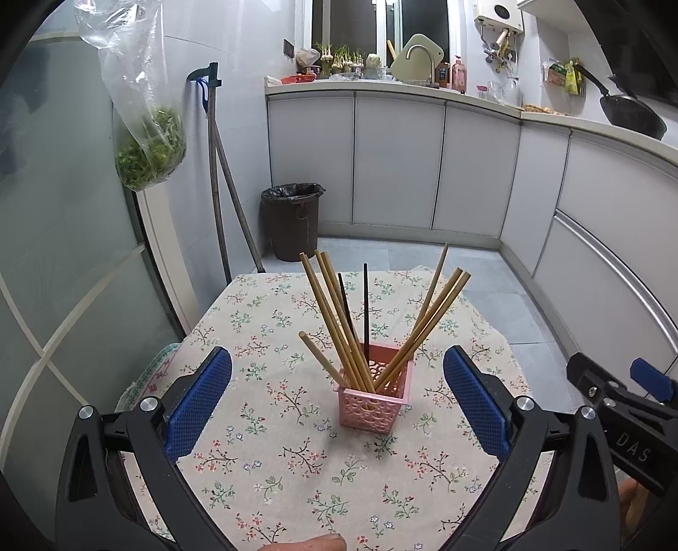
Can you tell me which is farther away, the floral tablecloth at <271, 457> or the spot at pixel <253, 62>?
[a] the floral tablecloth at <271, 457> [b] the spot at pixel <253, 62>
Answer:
b
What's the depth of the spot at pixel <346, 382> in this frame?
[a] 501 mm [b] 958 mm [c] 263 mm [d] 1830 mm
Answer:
c
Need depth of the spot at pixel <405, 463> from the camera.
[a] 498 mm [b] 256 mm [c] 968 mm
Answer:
b
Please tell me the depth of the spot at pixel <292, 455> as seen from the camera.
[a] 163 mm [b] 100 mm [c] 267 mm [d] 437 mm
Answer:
c
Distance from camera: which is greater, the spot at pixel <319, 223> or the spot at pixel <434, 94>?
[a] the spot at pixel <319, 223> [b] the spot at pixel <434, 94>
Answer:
a
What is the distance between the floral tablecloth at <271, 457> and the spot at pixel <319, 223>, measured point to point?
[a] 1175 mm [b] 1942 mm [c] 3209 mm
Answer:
a
